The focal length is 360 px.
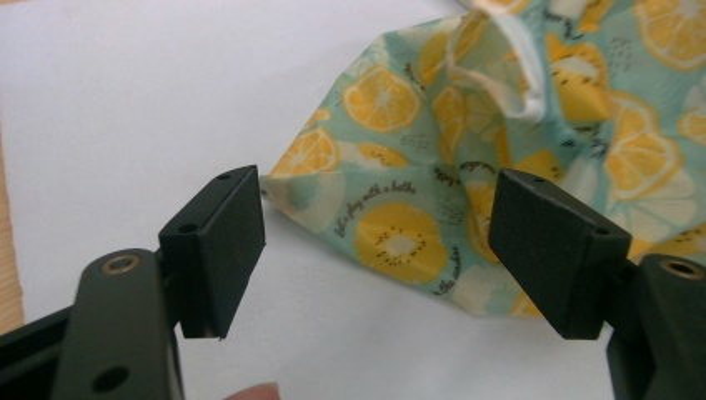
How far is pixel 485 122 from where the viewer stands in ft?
0.562

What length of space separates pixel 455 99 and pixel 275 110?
0.130m

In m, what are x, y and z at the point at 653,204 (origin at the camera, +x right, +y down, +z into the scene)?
(0.123, 0.002, 0.147)

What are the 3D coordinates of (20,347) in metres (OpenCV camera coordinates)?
(-0.057, 0.025, 0.062)

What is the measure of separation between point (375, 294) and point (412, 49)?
16.9 cm

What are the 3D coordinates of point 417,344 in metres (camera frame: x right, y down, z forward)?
(0.032, 0.072, 0.180)

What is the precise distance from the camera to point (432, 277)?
0.189 m

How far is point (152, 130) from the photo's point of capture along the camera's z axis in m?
0.239

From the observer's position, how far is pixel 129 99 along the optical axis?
253mm

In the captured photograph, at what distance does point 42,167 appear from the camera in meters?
0.216

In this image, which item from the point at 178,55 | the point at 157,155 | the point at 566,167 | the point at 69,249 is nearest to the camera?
the point at 566,167

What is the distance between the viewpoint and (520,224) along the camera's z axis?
0.308 feet

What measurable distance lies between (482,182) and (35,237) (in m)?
0.234

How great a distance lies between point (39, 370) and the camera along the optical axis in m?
0.060

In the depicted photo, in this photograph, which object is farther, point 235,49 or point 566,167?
point 235,49

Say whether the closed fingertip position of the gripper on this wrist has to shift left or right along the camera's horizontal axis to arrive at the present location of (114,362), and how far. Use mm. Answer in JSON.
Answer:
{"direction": "left", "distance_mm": 44}

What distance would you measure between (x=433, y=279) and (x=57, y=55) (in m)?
0.317

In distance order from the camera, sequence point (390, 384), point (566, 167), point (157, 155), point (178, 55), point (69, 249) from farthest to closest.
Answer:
point (178, 55), point (157, 155), point (69, 249), point (390, 384), point (566, 167)

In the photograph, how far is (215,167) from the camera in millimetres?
226

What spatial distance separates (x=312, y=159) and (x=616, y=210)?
141 millimetres

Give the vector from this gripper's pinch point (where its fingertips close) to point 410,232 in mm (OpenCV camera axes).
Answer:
(20, 15, 78)

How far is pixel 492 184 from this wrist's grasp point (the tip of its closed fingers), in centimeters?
8.3

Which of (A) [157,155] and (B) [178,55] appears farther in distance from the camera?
(B) [178,55]

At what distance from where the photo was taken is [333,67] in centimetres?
29.1

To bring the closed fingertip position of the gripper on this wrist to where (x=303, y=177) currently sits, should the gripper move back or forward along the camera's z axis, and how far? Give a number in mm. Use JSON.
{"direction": "forward", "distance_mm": 75}

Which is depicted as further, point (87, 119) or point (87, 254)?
point (87, 119)

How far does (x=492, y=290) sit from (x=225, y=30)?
0.289 m
